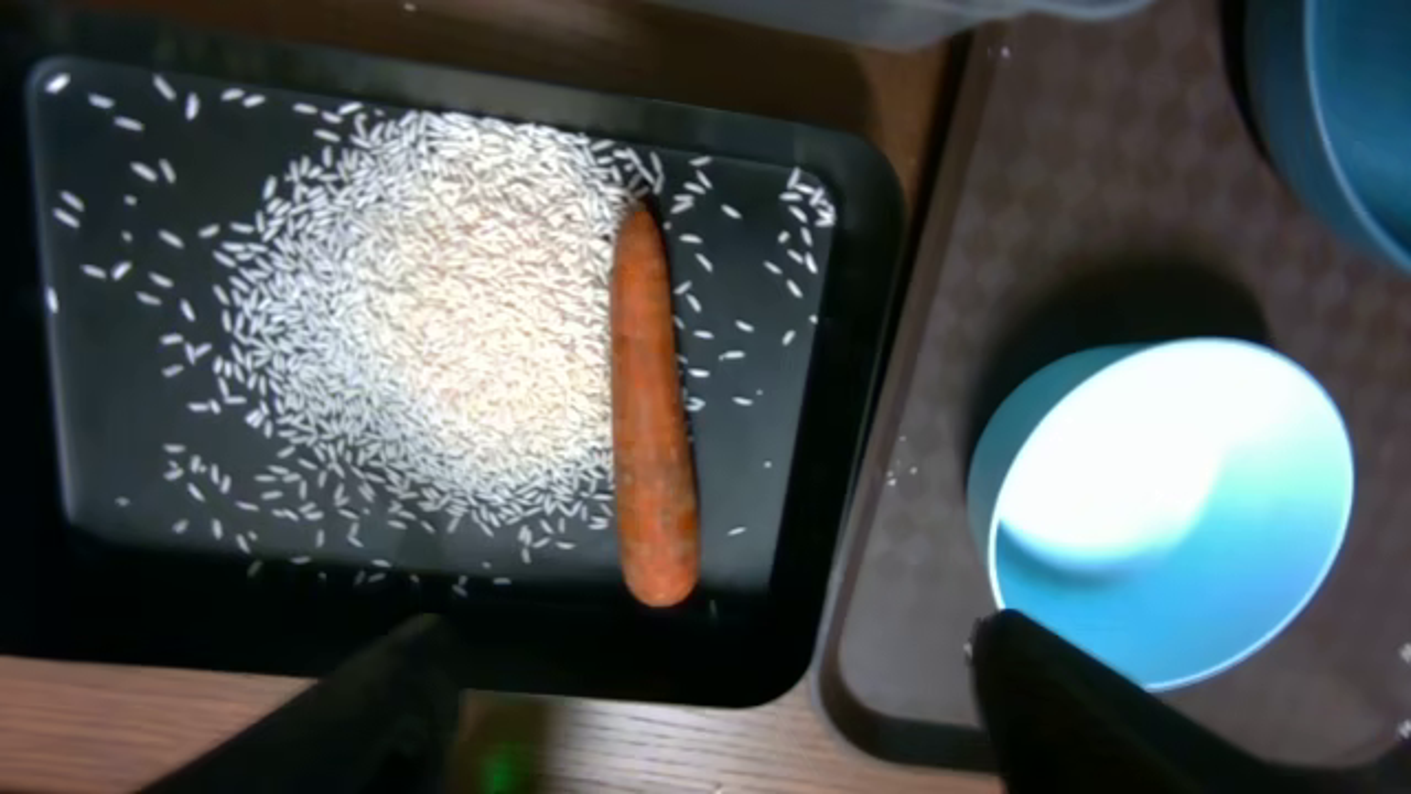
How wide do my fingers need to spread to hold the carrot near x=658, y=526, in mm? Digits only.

22

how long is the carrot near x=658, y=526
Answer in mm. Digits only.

127

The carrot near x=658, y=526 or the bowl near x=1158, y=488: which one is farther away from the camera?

bowl

